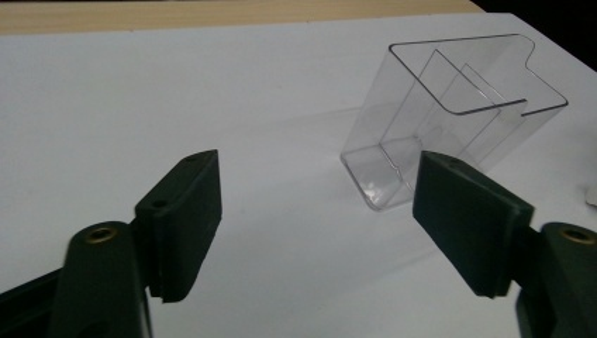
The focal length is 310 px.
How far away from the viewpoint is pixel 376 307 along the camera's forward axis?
7.33 inches

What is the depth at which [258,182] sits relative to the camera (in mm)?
226

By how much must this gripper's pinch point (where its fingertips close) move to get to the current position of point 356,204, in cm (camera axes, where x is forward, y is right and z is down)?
(11.8, 3.5, 2.1)

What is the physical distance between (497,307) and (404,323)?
0.07 m

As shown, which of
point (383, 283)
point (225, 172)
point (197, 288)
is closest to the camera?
point (197, 288)

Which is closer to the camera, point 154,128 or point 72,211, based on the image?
point 72,211

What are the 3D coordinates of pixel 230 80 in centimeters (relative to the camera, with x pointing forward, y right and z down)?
(28.7, -6.3, -8.3)

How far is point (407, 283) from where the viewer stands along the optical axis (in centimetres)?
20.0

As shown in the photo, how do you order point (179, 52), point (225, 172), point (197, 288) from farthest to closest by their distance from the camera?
point (179, 52), point (225, 172), point (197, 288)

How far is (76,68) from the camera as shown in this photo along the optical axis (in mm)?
259

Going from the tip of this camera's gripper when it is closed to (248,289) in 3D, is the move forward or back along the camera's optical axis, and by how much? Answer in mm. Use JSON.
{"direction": "forward", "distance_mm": 67}

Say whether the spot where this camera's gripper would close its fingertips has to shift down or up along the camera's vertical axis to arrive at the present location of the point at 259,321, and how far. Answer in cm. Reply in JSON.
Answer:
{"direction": "down", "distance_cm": 7.9}

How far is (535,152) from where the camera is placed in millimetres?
309

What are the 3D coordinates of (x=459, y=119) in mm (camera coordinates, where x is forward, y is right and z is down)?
(154, 83, -25)

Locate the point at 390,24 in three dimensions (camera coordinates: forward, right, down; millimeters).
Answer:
(407, 126, -193)

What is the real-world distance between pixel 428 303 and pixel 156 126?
0.766ft

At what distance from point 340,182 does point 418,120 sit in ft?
0.28

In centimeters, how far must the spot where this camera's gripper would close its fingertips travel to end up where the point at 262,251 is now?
10.0

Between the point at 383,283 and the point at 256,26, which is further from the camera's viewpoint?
the point at 256,26

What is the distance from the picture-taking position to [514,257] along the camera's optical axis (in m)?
0.07

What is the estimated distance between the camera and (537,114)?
0.20 metres

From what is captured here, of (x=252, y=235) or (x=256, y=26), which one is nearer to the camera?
(x=252, y=235)

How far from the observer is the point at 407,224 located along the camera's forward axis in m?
0.23

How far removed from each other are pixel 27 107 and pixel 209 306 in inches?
8.00

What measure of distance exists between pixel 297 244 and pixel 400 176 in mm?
82

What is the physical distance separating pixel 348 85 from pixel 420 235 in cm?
16.9

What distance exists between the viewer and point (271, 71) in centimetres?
30.7
